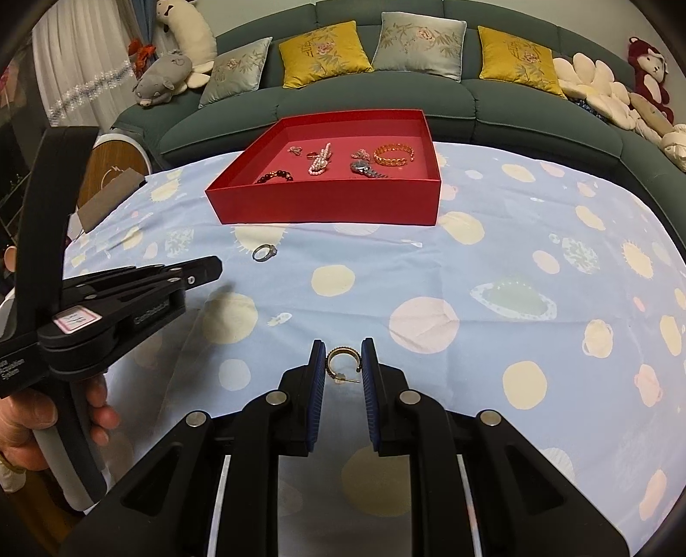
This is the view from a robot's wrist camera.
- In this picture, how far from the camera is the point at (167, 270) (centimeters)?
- ~14.7 centimeters
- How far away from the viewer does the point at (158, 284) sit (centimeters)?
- ~10.9 centimeters
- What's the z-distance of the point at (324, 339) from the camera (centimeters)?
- ~17.6 centimeters
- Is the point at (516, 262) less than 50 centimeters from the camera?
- yes
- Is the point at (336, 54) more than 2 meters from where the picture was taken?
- no
